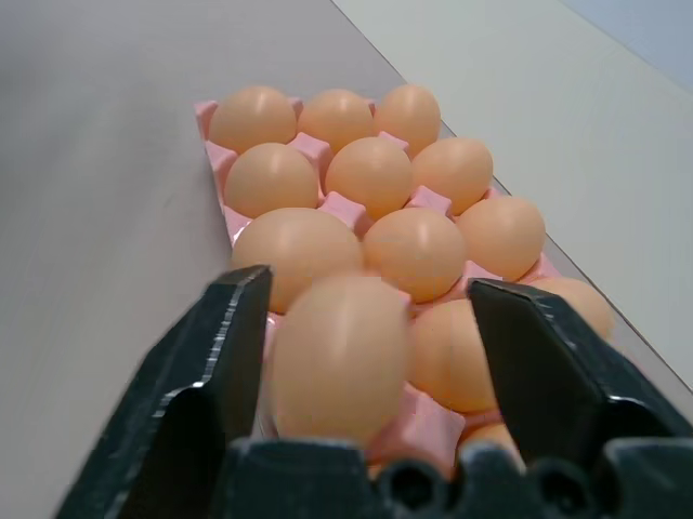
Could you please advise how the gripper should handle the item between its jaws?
Close the jaws slowly and grip it lightly, since an egg's shell could crack under too much force.

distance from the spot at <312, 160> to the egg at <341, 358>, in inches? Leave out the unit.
4.9

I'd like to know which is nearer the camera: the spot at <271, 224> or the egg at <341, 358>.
egg at <341, 358>

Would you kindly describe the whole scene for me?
Rows of light brown eggs sit in a pink holder on a plain grey surface, with a pale area beyond it on the right. Two dark gripper jaws reach in from the bottom of the view, on either side of an egg that looks slightly blurred.

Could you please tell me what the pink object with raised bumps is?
An egg tray.

